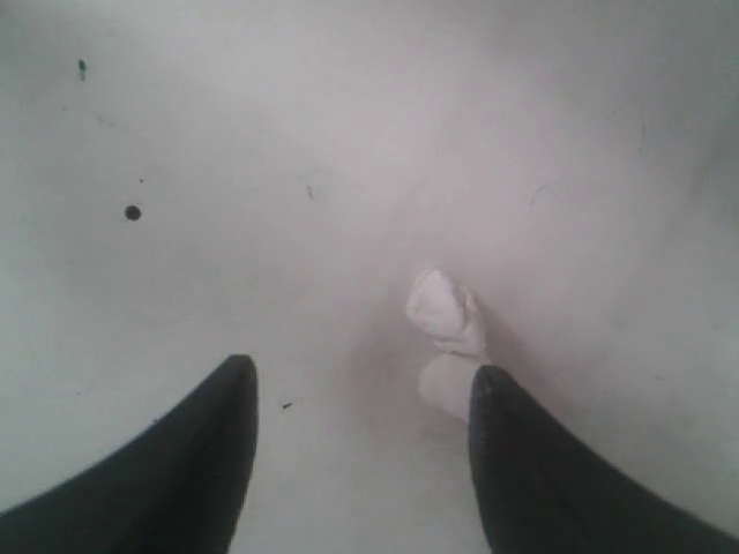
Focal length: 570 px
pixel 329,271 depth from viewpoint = 7.0 inches.
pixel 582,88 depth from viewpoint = 7.0 inches.
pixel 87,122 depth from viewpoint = 6.5 inches.
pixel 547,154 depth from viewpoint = 7.1 inches.
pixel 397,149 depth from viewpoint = 6.9 inches.
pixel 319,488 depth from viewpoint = 7.3 inches.
